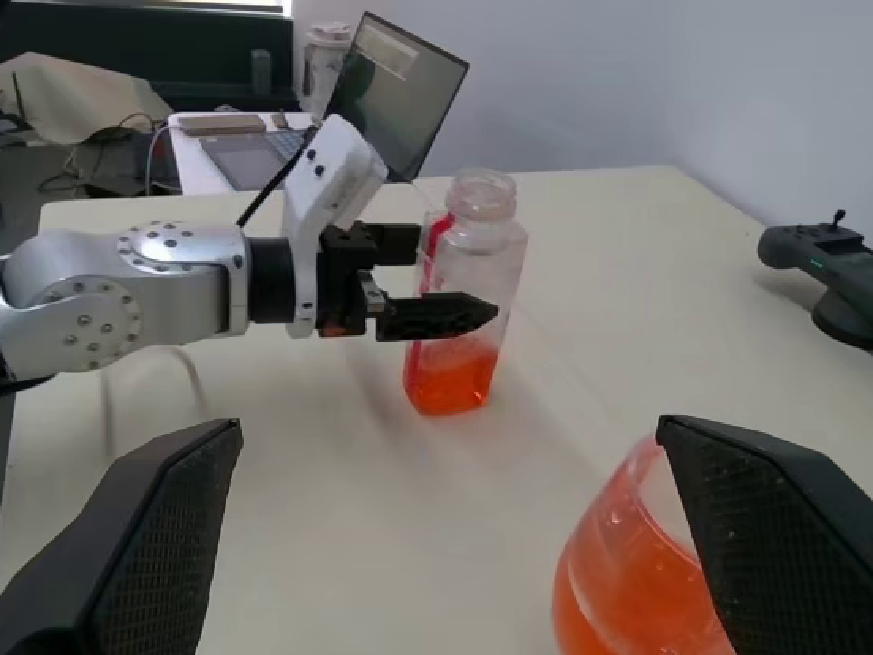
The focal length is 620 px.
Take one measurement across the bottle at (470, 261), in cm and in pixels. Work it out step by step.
True size ≈ 16.0 cm
Edge pixels: (447, 414), (484, 170)
Size in the image = √((484 − 447)² + (414 − 170)²) = 247 px
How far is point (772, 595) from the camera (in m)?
0.07
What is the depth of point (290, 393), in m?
0.43
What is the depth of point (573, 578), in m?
0.19
